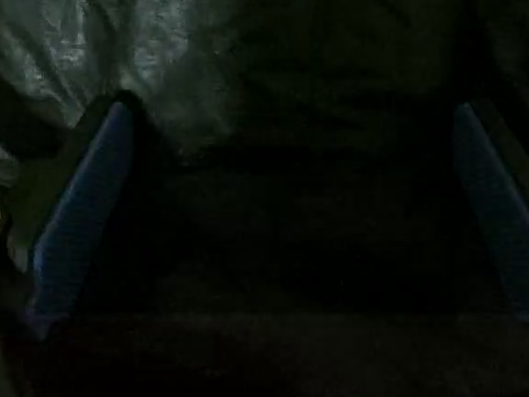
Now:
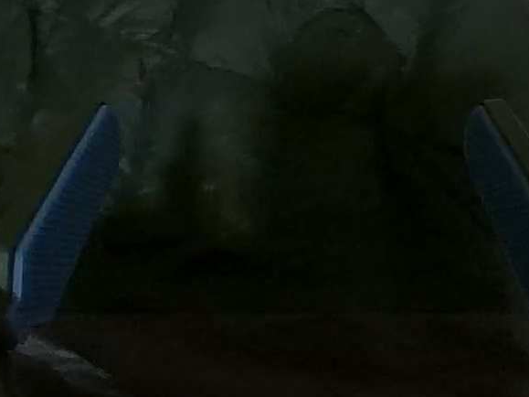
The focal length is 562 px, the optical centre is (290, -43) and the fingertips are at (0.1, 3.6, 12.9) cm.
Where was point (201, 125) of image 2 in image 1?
out of view
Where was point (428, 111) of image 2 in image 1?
out of view
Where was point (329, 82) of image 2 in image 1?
out of view
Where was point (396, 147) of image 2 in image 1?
[488, 2]
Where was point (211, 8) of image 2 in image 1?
out of view
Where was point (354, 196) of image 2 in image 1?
[428, 69]
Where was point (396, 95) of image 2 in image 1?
out of view
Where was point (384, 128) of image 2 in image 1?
out of view
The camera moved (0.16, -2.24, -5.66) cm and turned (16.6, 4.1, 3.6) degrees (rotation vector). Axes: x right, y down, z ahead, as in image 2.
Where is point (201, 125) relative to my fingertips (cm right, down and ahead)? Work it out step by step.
In image 1: out of view, so can't triangulate
Depth by eye ≈ 18.7 cm
Right of the camera ≈ -3.1 cm
Down from the camera ≈ 5.8 cm
From the fingertips = (right, down, depth) − fingertips = (-3.1, 5.8, 18.7) − (0.1, 3.6, 12.9) = (-3.2, 2.2, 5.8) cm
Between the fingers? no
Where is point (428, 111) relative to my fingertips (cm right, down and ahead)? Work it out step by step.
In image 1: out of view, so can't triangulate
Depth by eye ≈ 18.3 cm
Right of the camera ≈ 4.7 cm
Down from the camera ≈ 5.2 cm
From the fingertips = (right, down, depth) − fingertips = (4.7, 5.2, 18.3) − (0.1, 3.6, 12.9) = (4.6, 1.6, 5.4) cm
Between the fingers? no
